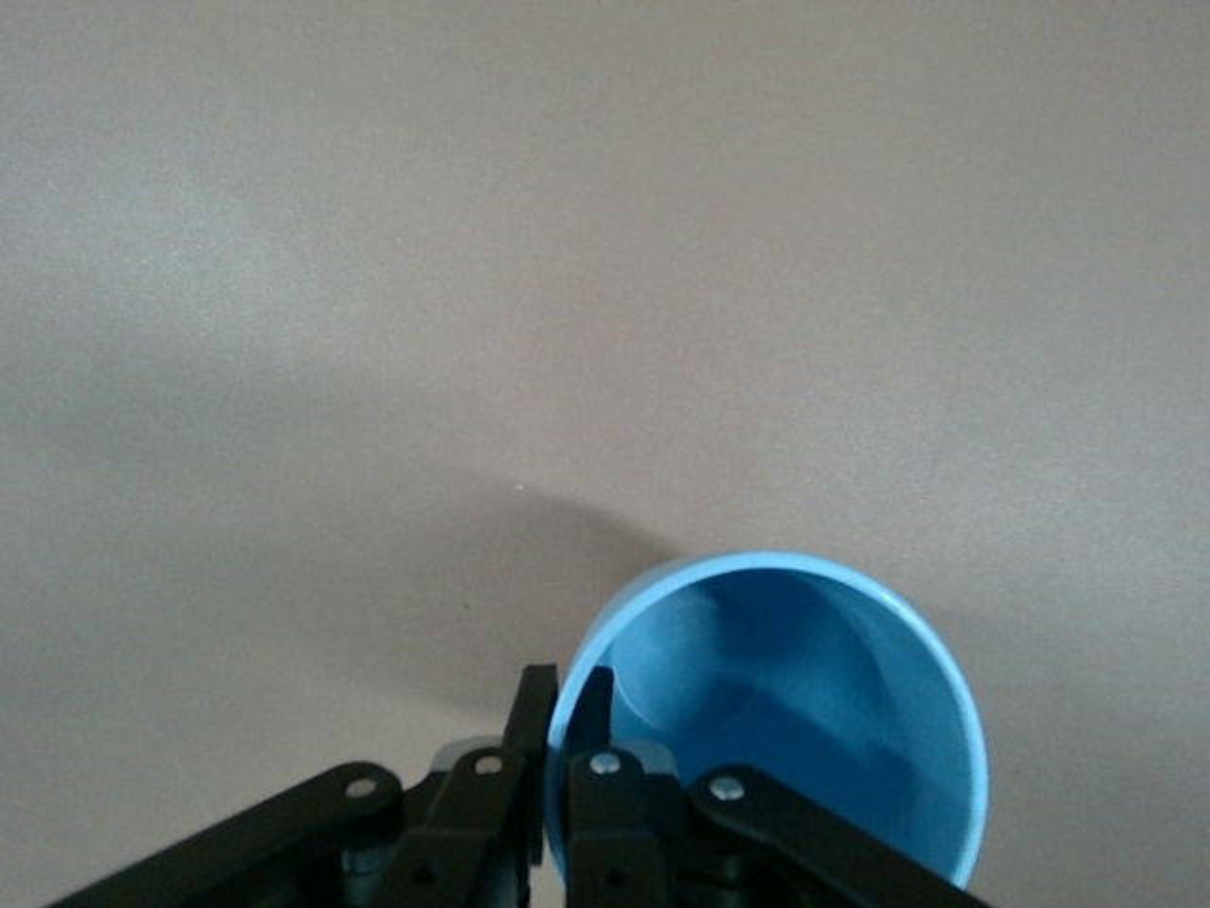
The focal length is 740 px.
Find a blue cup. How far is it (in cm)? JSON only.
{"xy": [779, 663], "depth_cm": 20.2}
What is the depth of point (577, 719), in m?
0.137
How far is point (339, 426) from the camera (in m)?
0.237
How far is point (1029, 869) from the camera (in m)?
0.237
